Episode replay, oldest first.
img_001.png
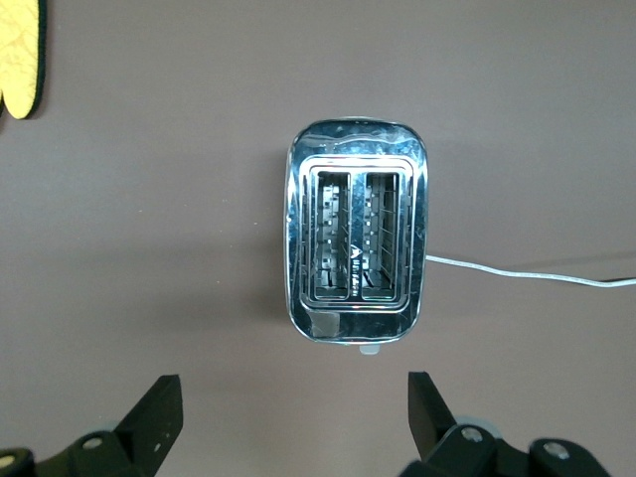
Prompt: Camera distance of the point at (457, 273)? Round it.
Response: Somewhere near 60 centimeters.

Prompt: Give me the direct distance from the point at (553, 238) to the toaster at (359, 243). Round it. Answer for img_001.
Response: The distance is about 36 centimeters.

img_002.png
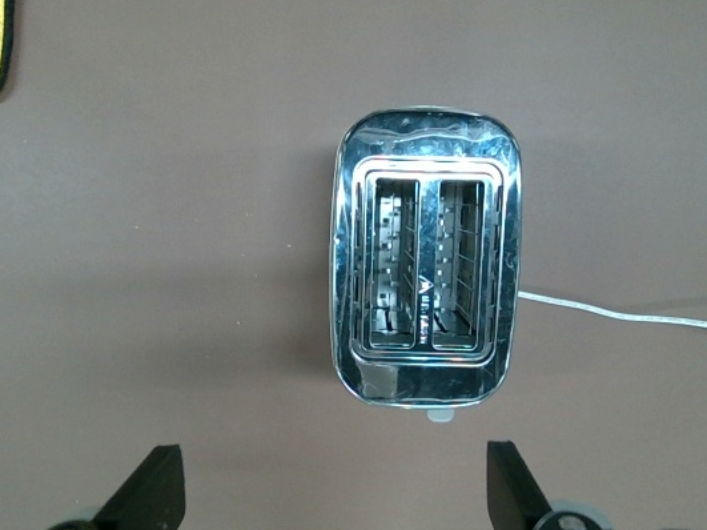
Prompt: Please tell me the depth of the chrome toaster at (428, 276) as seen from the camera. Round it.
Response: 42 centimeters or so.

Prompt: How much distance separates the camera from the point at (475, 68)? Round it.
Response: I'd say 57 centimeters.

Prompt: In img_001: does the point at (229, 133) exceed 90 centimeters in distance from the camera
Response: No.

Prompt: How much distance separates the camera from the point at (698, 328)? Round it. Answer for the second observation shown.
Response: Looks like 59 centimeters.

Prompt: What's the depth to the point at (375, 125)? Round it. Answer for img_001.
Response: It's about 40 centimeters away.

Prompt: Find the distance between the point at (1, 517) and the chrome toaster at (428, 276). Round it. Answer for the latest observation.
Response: Looks like 62 centimeters.

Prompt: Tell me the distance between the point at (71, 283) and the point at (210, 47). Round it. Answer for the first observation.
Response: My estimate is 42 centimeters.

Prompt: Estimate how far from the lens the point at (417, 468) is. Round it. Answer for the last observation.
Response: The camera is 62 centimeters from the point at (417, 468).

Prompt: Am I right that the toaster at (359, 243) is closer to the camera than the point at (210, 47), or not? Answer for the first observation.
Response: Yes.

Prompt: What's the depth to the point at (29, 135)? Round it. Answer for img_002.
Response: About 59 centimeters.

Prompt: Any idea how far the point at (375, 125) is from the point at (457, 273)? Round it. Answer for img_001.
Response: Close to 31 centimeters.

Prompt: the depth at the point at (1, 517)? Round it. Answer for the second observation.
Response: It's about 65 centimeters away.

